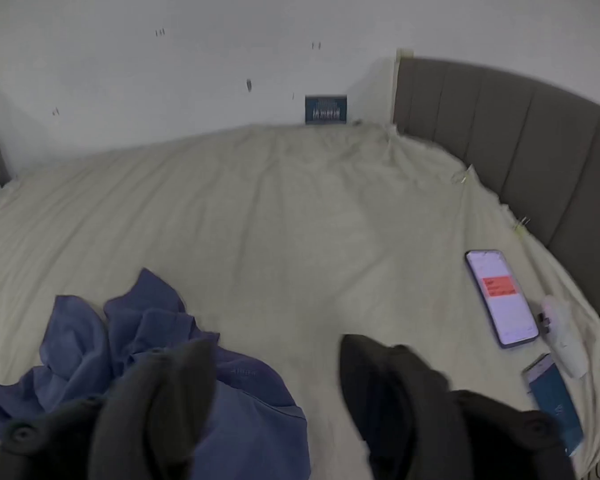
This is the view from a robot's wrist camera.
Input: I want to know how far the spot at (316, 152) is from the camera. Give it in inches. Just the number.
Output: 25.4
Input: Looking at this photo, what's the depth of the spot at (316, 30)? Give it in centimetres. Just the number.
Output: 75.0
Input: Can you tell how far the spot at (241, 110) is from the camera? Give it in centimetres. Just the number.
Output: 91.6
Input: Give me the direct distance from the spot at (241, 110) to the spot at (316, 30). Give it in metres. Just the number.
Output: 0.446
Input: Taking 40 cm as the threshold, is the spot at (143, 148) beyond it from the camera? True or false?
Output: True.
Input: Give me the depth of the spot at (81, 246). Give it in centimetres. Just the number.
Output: 36.2
